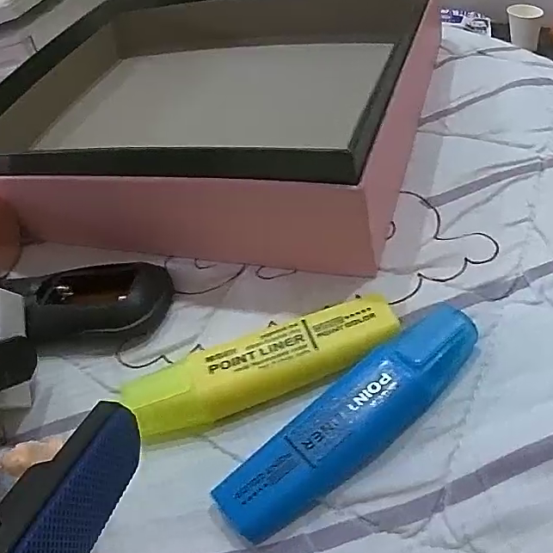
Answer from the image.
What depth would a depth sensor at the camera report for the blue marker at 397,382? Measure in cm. Looking through the camera, the blue marker at 397,382 is about 16.4 centimetres away.
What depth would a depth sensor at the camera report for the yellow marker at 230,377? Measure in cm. Looking through the camera, the yellow marker at 230,377 is about 17.2 centimetres away.
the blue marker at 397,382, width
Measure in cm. The breadth of the blue marker at 397,382 is about 2.6 centimetres.
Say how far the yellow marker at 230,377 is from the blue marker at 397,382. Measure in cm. The yellow marker at 230,377 and the blue marker at 397,382 are 5.6 centimetres apart.
